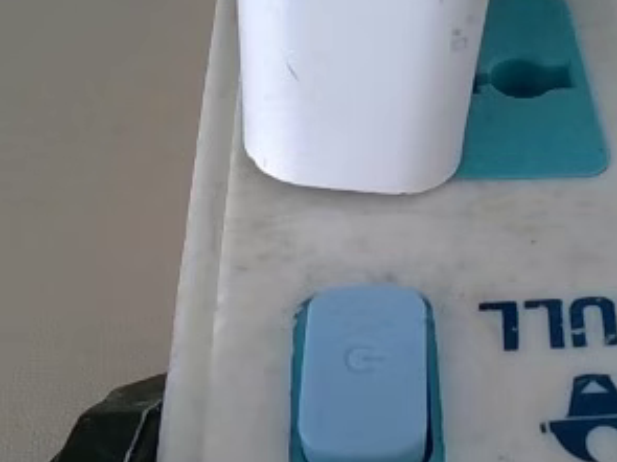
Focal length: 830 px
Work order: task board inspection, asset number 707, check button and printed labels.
How much distance separates the camera from the blue switch at pixel (360, 385)? Report lengths in centimeters. Just the number.
Answer: 7.1
From the spot at pixel (565, 444), how far is the surface at (241, 406)? Report lengths in centimeters. Just the number.
Answer: 2.9
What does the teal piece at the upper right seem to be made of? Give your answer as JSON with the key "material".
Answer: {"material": "plastic"}
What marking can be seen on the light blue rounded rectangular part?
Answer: It has a faint power-style symbol, a broken ring with a short line.
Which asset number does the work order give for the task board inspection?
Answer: The work order gives asset number 707.
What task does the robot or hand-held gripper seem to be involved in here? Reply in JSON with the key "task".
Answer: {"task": "working with a board that has a button and other parts on it, perhaps to press the button"}
